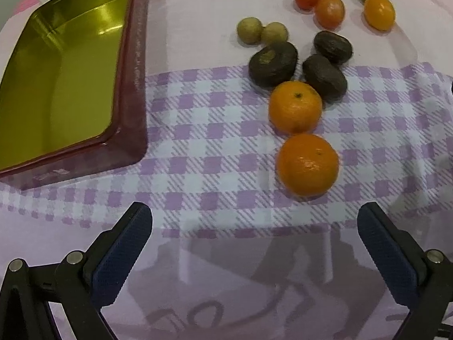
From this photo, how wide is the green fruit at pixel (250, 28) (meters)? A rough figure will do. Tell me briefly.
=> In reality, the green fruit at pixel (250, 28) is 0.02m wide.
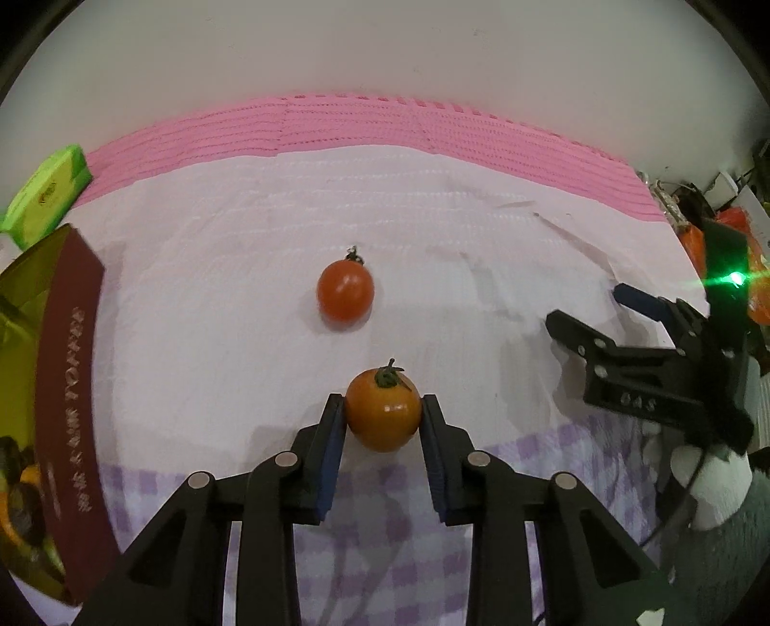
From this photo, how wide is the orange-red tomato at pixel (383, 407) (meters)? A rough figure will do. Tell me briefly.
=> In reality, the orange-red tomato at pixel (383, 407) is 0.03m wide.
